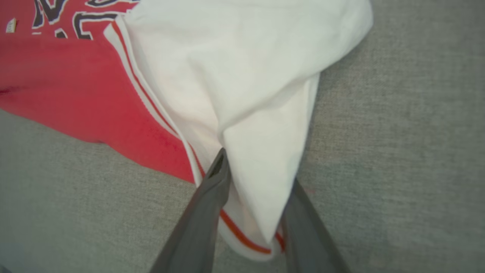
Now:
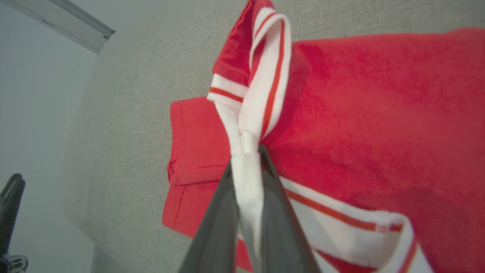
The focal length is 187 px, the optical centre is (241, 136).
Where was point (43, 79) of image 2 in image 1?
out of view
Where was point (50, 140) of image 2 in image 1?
out of view
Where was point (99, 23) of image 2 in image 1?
out of view
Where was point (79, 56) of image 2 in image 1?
out of view
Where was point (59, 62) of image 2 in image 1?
out of view
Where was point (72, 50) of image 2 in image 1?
out of view
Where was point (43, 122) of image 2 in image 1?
out of view
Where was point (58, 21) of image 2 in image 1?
out of view
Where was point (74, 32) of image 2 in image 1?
out of view
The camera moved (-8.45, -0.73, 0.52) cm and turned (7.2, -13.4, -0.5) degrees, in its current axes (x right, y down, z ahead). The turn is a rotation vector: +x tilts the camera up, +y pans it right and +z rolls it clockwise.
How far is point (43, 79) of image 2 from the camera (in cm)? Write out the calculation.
Match in image 1: out of view, so can't triangulate
Estimated depth ≈ 63.0 cm
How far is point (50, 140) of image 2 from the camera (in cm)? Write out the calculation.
Match in image 1: out of view, so can't triangulate
Estimated depth ≈ 61.2 cm
